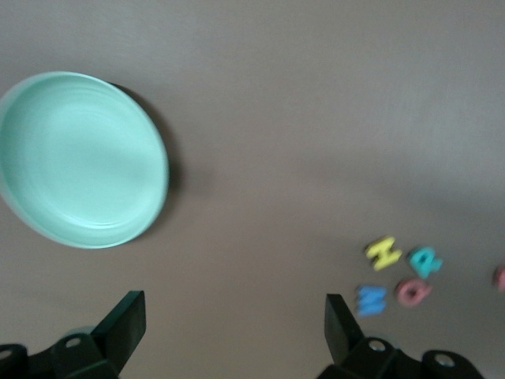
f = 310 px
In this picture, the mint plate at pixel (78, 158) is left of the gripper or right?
left
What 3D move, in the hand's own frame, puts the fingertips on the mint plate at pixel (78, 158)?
Left: 198 millimetres, up: 86 millimetres and forward: 202 millimetres.
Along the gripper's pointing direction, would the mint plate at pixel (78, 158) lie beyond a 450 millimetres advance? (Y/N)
N.
